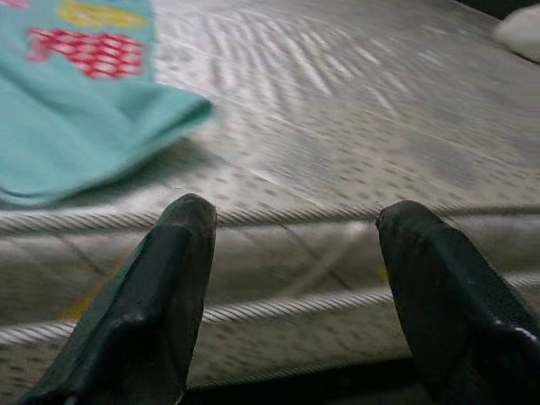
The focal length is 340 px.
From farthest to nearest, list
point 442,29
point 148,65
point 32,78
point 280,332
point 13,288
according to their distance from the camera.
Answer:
1. point 442,29
2. point 148,65
3. point 32,78
4. point 280,332
5. point 13,288

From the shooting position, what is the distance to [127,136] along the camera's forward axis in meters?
0.284

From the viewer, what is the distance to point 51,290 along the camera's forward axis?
222 millimetres

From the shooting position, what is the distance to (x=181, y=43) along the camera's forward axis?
0.542 meters

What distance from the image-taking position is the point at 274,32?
665 mm

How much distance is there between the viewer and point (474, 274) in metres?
0.064

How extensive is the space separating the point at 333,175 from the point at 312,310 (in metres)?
0.122

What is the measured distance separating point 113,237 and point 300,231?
13.3 cm

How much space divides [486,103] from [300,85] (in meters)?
0.305

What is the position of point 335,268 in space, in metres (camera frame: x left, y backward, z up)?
(-0.051, -0.273, -0.058)

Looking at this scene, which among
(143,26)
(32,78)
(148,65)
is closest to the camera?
(32,78)

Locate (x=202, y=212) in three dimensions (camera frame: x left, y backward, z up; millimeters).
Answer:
(19, -91, -4)

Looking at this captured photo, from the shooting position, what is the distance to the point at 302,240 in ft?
0.854

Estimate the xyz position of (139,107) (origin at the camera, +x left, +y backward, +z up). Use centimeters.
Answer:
(12.2, -31.0, 8.3)

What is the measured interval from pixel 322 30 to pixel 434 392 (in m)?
0.779

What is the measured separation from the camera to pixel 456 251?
0.070 m

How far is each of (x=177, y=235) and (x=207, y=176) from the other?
0.722 ft

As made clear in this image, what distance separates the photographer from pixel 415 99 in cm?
50.0

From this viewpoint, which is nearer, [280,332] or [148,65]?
[280,332]

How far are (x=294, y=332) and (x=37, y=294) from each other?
204mm

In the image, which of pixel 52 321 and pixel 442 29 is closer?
pixel 52 321

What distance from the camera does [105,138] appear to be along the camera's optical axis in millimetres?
283

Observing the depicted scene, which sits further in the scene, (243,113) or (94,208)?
(243,113)
